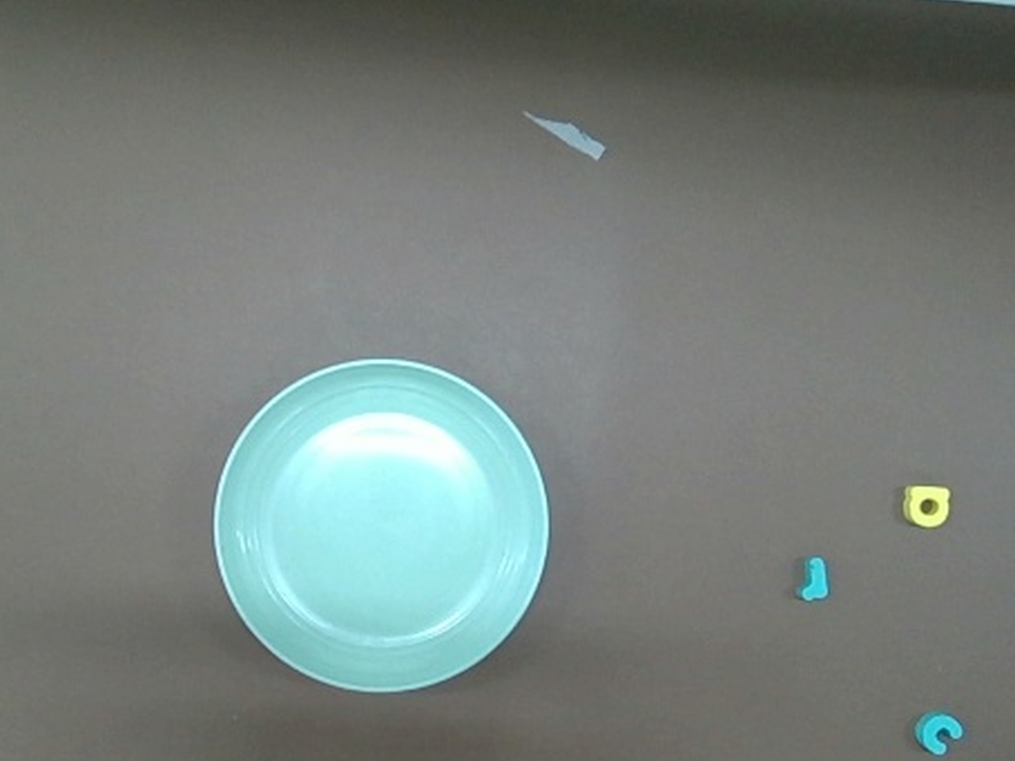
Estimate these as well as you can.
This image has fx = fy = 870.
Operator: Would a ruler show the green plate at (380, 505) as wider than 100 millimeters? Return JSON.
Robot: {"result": true}
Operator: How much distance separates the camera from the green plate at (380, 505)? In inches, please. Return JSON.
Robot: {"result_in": 20.8}
